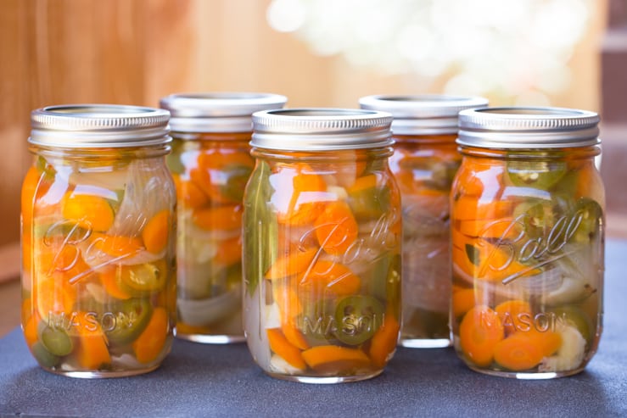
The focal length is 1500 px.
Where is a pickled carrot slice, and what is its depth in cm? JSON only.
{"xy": [335, 359], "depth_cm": 77.0}
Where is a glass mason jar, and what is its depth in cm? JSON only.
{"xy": [97, 242], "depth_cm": 76.7}
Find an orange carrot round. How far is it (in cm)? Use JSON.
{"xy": [525, 349], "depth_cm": 77.6}
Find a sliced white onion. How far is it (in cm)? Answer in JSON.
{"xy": [140, 198], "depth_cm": 77.8}
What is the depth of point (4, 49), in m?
1.015
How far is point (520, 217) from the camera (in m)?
0.766
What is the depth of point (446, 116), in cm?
83.4
